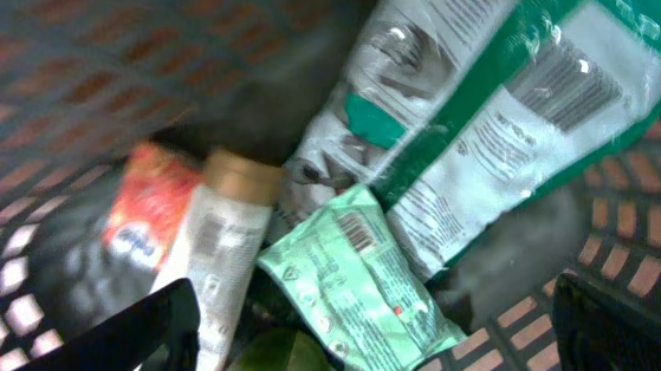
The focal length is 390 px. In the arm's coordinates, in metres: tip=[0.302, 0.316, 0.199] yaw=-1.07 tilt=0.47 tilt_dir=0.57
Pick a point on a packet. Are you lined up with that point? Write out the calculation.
Packet: at (335, 264)
Where the gripper would land: (383, 219)
Gap right in the picture: about -0.029 m
Gap up in the picture: about -0.028 m
Picture right, in the arm's axes = (cos(yaw), sin(yaw)) = (cos(-1.07), sin(-1.07)) = (0.480, -0.877)
Picture up, in the arm's axes = (-sin(yaw), cos(yaw)) = (0.877, 0.480)
Move = gap right * picture right + gap up * picture up = -0.029 * (0.480, -0.877) + (-0.028) * (0.877, 0.480) = (-0.038, 0.012) m
New position = tip + move = (0.302, 0.316) + (-0.038, 0.012) = (0.264, 0.328) m
Distance to move = sqrt((-0.038)^2 + 0.012^2) = 0.040 m
Lined up (within 0.02 m)? 0.040 >= 0.02, so no
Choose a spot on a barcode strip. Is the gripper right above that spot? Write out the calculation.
Barcode strip: at (561, 85)
Where the gripper would land: (383, 219)
Gap right in the picture: about 0.078 m
Gap up in the picture: about 0.069 m
Picture right, in the arm's axes = (cos(yaw), sin(yaw)) = (cos(-1.07), sin(-1.07)) = (0.480, -0.877)
Picture up, in the arm's axes = (-sin(yaw), cos(yaw)) = (0.877, 0.480)
Move = gap right * picture right + gap up * picture up = 0.078 * (0.480, -0.877) + 0.069 * (0.877, 0.480) = (0.098, -0.035) m
New position = tip + move = (0.302, 0.316) + (0.098, -0.035) = (0.400, 0.281) m
Distance to move = sqrt(0.098^2 + (-0.035)^2) = 0.104 m
Lined up (within 0.02 m)? 0.104 >= 0.02, so no
